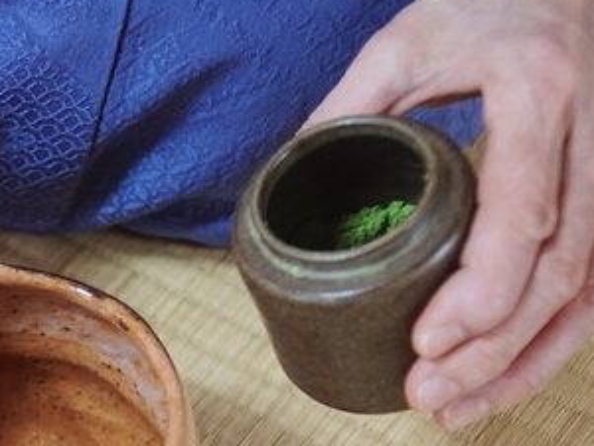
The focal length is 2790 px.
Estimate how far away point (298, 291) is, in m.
0.782
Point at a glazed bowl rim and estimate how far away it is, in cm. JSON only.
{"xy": [20, 281], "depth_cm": 88.2}
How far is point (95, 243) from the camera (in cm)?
105.0
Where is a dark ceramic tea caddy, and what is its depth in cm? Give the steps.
Location: (356, 283)
Opposite edges: (324, 401), (379, 117)
Apparent size = √((379 - 324)² + (401 - 117)²) = 289 px
Real size ≈ 8.2 cm
Depth = focal length · real size / apparent size = 2790 · 8.2 / 289 = 79.2 cm
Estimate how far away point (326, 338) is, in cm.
79.6
